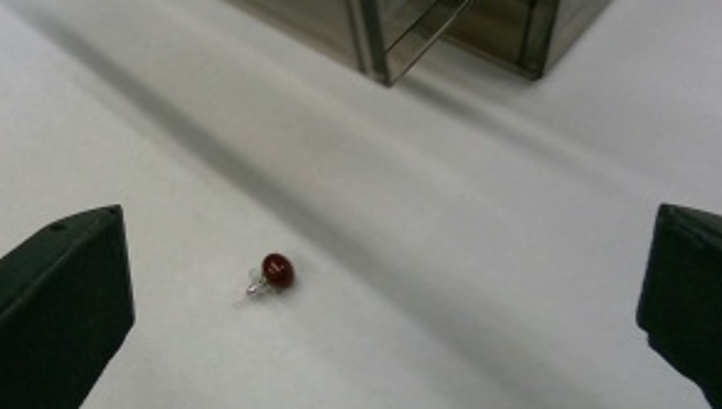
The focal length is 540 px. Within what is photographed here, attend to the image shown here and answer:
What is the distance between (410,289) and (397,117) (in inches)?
2.62

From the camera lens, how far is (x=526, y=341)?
14.8 centimetres

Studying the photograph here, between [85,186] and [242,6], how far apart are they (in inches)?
4.25

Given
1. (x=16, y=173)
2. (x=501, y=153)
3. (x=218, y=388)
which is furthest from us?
(x=16, y=173)

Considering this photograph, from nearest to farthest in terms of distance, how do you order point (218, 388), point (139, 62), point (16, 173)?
point (218, 388) → point (16, 173) → point (139, 62)

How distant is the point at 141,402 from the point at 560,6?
0.561 feet

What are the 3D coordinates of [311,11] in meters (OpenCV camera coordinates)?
(-0.010, -0.039, 0.107)

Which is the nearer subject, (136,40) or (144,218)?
(144,218)

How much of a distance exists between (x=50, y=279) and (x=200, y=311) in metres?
0.10

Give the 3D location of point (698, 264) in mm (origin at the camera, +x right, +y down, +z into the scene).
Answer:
(48, 9, 79)

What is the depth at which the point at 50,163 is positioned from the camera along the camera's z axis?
20.3 cm

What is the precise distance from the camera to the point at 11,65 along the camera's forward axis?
0.784 ft

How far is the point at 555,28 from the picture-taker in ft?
0.57

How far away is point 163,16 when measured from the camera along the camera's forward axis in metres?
0.24

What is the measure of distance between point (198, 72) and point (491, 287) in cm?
14.6

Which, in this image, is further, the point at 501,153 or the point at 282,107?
the point at 282,107

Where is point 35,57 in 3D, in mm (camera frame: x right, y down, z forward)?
(-152, -69, 240)

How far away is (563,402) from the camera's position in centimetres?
13.9

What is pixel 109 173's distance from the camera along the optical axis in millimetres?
196

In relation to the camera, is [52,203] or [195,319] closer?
[195,319]

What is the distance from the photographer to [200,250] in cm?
17.5

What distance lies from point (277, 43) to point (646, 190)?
0.15 metres

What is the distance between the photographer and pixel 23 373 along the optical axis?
6.1 centimetres
